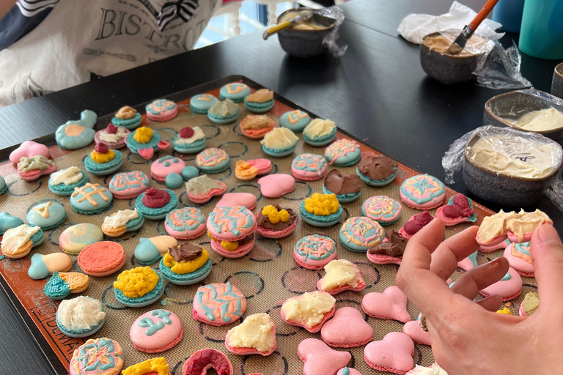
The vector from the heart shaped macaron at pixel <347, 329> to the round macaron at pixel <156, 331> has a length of 0.17 m.
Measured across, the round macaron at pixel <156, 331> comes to 0.05 m.
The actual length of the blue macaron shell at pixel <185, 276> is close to 0.05 m.
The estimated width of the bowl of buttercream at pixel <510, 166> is 0.10 m.
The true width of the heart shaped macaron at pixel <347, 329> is 0.05 m.
